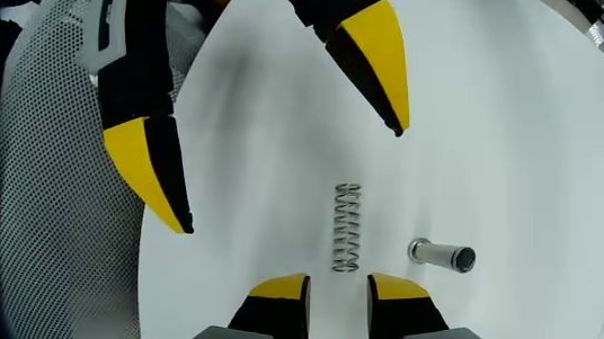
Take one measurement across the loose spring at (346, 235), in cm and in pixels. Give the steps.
Actual size ≈ 5.5 cm
Edge pixels: (345, 272), (348, 183)
Size in pixels = √((348 - 345)² + (272 - 183)²) = 89 px
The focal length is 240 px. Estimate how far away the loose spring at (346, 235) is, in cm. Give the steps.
Depth = focal length × actual size / size in pixels = 240 × 5.5 / 89 = 14.8 cm
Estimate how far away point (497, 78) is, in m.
0.170
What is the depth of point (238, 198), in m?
0.146
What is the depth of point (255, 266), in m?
0.136
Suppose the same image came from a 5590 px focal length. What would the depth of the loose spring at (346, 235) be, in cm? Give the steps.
Depth = focal length × actual size / size in pixels = 5590 × 5.5 / 89 = 345.4 cm
